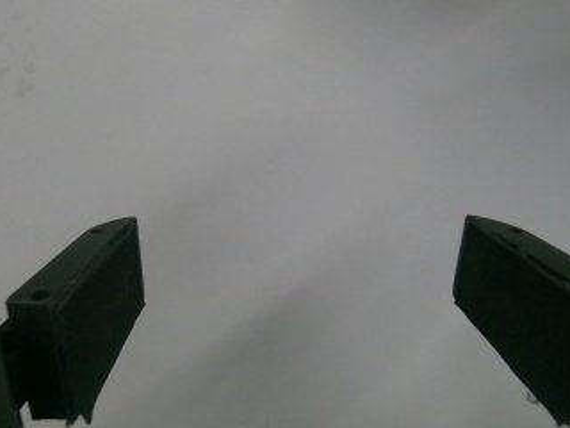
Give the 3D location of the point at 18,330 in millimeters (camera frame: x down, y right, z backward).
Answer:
(19, -44, -61)

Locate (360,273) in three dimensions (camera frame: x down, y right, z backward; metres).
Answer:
(0.024, 0.030, -0.157)

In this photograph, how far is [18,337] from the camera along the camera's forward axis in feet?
0.20

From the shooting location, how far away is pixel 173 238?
169 mm

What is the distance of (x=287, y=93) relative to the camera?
21.3cm

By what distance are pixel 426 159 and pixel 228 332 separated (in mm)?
118

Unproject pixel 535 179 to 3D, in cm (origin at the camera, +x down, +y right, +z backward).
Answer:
(-1.5, 10.9, -17.6)

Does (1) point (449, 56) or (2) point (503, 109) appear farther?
(1) point (449, 56)

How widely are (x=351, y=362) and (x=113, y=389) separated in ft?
0.29

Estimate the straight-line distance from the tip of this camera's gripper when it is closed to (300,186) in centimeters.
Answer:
7.0

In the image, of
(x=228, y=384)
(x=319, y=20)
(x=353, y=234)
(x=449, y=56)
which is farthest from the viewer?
(x=319, y=20)

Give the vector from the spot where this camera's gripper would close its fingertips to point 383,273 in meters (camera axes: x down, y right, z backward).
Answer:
(0.016, 0.038, -0.042)

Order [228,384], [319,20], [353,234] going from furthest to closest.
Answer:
[319,20], [353,234], [228,384]

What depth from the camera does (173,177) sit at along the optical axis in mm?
187

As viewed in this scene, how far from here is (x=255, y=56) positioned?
23.2 cm

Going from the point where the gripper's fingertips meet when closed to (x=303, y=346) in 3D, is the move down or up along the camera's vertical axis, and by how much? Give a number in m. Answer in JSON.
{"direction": "down", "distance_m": 0.041}

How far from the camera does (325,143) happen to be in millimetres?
193

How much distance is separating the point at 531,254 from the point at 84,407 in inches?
3.55

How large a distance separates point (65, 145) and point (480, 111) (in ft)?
0.71

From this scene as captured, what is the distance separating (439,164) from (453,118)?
0.03 meters

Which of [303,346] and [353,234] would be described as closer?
[303,346]

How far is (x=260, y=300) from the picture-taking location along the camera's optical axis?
0.501 feet

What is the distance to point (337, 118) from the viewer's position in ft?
0.66

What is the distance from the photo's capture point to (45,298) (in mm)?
63

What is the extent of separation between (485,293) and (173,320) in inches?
4.32

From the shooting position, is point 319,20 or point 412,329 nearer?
point 412,329

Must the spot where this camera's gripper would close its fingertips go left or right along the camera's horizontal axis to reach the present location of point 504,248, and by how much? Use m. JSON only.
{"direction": "right", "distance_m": 0.045}
